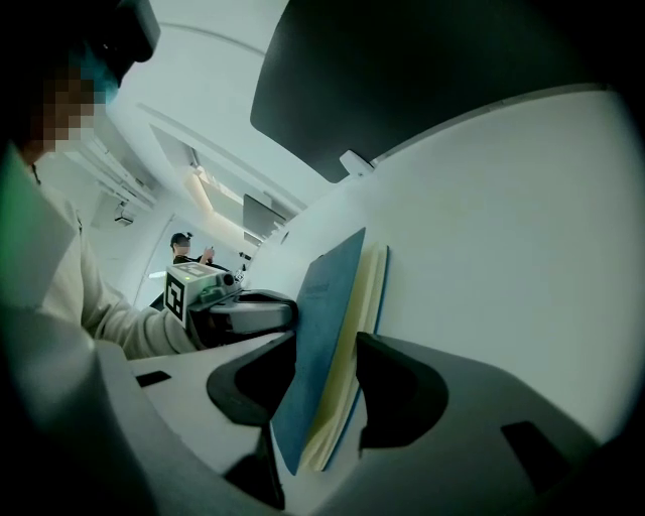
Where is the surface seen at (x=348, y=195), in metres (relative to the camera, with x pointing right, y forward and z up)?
(0.048, 0.300, 0.129)

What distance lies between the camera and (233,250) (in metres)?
2.368

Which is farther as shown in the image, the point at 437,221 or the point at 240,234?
the point at 240,234

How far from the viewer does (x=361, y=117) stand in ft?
0.583

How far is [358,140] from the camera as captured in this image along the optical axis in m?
0.219

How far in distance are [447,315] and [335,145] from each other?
302 mm

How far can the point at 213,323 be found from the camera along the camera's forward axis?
0.164m

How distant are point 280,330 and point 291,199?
0.640 m

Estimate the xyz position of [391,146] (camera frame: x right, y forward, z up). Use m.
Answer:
(0.107, 0.204, 0.179)

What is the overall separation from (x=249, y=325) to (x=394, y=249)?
18.0cm

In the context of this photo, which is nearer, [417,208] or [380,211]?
[417,208]

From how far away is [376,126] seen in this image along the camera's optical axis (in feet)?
0.599

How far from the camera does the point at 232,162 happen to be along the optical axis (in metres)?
0.553

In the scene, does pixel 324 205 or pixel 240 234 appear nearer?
pixel 324 205

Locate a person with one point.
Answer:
[185, 244]

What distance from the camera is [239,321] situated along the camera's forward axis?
156mm

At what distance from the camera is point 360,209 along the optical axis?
0.235 m

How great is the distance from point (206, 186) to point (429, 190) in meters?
2.020
